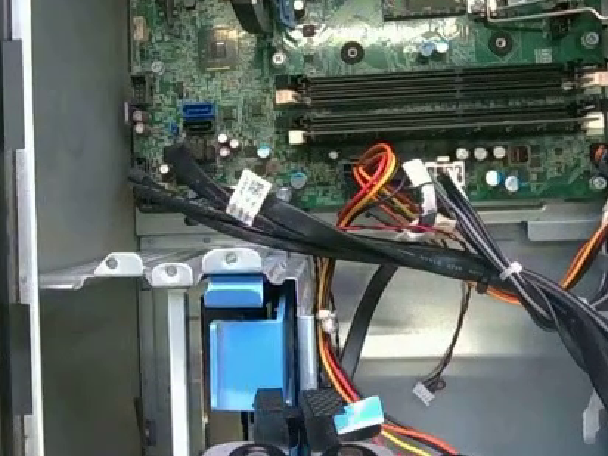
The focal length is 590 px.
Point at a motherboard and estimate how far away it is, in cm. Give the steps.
Location: (316, 11)
Edge pixels: (132, 19), (598, 19)
Size in pixels = 598 - 132 = 466 px
True size ≈ 24.0 cm
Depth = focal length · true size / size in pixels = 590 · 24.0 / 466 = 30.4 cm
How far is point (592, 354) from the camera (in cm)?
21.1
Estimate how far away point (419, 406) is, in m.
0.316
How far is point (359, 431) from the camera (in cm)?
16.1
